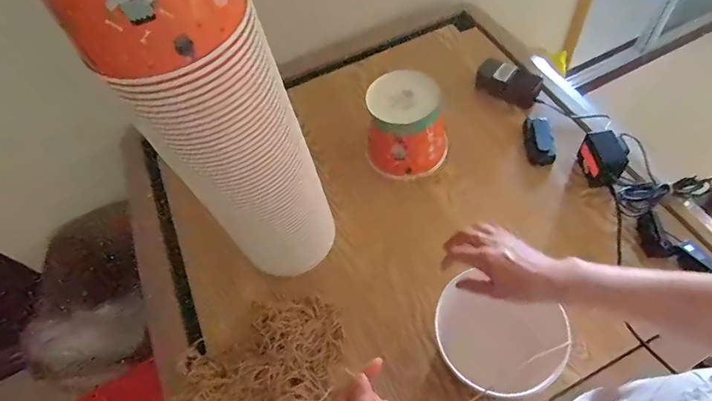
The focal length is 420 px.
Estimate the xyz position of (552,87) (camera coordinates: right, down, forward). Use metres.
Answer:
(0.420, -0.240, 0.875)

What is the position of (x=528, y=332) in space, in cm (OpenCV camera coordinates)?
(24.5, 18.8, 57.6)

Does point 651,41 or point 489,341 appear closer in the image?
point 489,341

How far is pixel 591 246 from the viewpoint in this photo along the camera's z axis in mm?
704

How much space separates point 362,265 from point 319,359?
0.172 meters

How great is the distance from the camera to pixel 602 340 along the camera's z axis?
1.849 feet

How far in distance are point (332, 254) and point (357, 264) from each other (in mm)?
52

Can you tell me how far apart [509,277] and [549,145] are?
44.4 cm

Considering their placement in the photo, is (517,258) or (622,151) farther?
(622,151)

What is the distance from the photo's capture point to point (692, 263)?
0.621m

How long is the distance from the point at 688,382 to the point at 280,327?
1.684ft

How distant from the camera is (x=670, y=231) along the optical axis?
0.655m

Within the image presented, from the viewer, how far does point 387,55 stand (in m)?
1.028

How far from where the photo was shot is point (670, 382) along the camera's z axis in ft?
0.968

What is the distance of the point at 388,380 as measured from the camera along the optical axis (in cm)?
61.4

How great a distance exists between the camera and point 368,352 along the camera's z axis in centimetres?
64.0

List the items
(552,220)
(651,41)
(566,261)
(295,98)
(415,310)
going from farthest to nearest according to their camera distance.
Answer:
(651,41) → (295,98) → (552,220) → (415,310) → (566,261)

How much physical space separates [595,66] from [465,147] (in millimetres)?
1785

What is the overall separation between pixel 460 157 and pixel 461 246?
0.410 meters

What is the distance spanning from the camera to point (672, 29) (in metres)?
1.833

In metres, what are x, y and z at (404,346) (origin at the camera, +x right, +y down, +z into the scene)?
(0.075, 0.226, 0.639)

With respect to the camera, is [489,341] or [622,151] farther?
[622,151]

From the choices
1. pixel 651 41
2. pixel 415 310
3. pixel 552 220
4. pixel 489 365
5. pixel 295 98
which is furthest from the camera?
pixel 651 41
